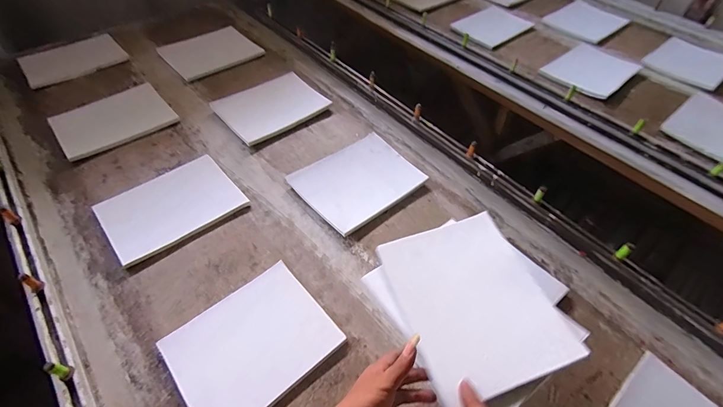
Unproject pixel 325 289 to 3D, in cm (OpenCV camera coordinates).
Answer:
(-7.0, 16.4, 71.1)

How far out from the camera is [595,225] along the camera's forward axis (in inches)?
50.76

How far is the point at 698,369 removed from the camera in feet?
2.039

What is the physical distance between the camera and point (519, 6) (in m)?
1.368

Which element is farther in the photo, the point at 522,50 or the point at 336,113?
the point at 522,50

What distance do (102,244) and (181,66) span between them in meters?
0.606

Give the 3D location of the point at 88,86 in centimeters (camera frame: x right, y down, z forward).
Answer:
(-74.7, -31.8, 101.4)

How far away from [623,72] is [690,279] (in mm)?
659

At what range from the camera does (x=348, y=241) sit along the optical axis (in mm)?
774

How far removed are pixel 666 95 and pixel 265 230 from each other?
3.804 feet

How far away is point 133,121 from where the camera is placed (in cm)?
93.0

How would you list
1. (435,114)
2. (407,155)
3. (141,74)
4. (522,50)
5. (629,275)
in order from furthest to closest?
(435,114)
(522,50)
(141,74)
(407,155)
(629,275)

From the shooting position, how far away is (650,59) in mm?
1154

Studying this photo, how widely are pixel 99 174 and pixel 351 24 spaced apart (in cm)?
106.8

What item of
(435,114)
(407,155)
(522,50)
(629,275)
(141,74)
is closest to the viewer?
(629,275)

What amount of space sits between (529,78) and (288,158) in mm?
755

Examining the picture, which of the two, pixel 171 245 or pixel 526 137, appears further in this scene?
pixel 526 137

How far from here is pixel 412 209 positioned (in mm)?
832

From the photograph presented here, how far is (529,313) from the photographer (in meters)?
0.546

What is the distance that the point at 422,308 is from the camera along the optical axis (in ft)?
1.868

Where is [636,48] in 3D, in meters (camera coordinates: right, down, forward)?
(0.883, -0.497, 1.194)

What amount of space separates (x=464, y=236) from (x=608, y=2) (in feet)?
4.184

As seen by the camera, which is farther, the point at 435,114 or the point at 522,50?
the point at 435,114
